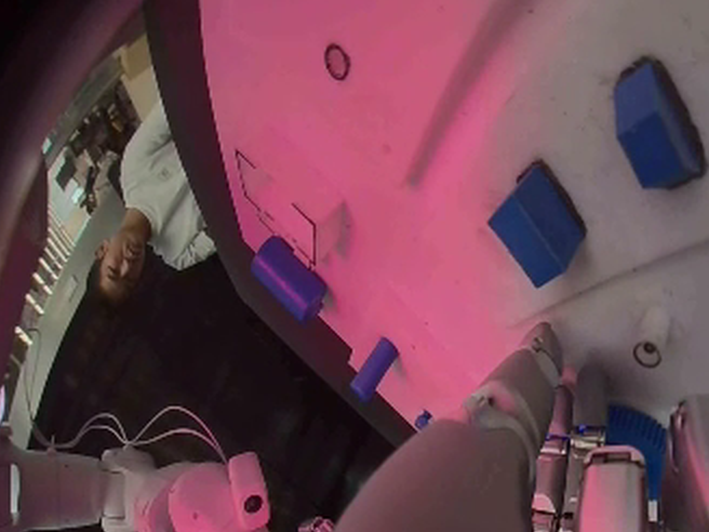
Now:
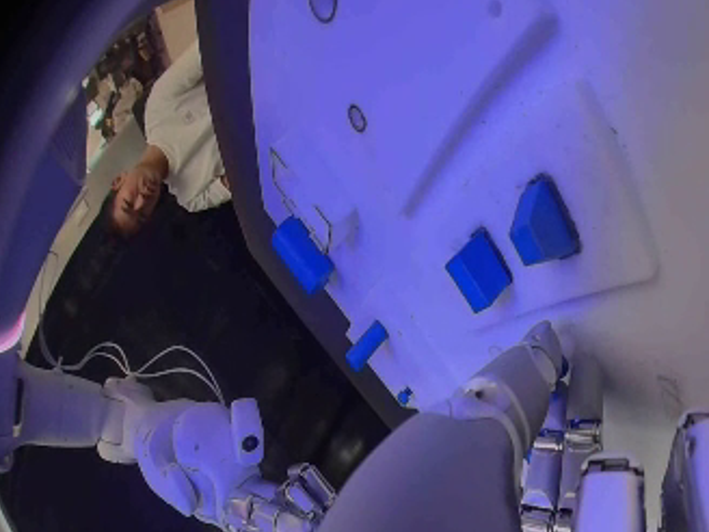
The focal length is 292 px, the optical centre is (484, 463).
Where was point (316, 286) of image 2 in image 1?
[308, 312]
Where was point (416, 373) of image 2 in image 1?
[434, 392]
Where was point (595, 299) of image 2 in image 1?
out of view
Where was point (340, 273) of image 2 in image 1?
[333, 292]
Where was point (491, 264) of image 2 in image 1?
[558, 212]
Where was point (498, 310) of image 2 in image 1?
[565, 281]
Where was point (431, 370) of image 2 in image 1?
[452, 386]
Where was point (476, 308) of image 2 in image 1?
[540, 278]
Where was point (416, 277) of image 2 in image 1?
[430, 269]
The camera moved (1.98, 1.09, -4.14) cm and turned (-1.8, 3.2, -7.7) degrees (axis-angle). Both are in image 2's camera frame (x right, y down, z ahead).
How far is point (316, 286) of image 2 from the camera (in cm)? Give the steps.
Match in image 1: (308, 312)
Lens distortion: too large to triangulate
Estimated depth ≈ 21.8 cm
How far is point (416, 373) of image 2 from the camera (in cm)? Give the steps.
Match in image 1: (434, 392)
Lens distortion: too large to triangulate
Estimated depth ≈ 26.0 cm
